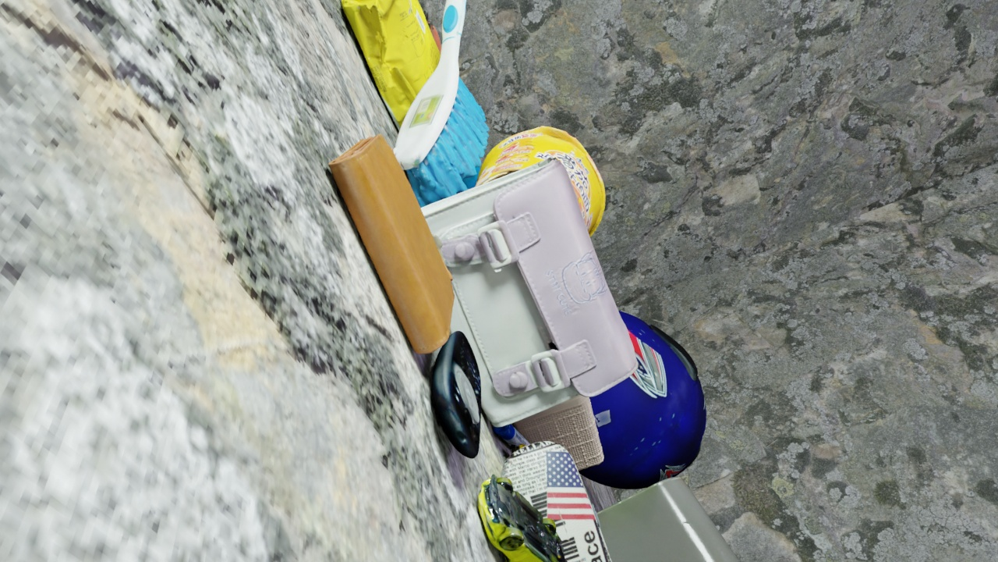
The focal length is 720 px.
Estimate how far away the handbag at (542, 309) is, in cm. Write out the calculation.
Endpoints: (484, 183), (566, 401)
Actual span: about 20.1 cm
Span in pixels = sqrt((566 - 484)^2 + (401 - 183)^2) = 233 px
Distance = focal length * actual span / span in pixels = 720 * 20.1 / 233 = 62.1 cm
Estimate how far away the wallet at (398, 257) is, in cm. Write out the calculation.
Endpoints: (353, 145), (444, 345)
Actual span: about 14.6 cm
Span in pixels = sqrt((444 - 353)^2 + (345 - 145)^2) = 220 px
Distance = focal length * actual span / span in pixels = 720 * 14.6 / 220 = 47.8 cm
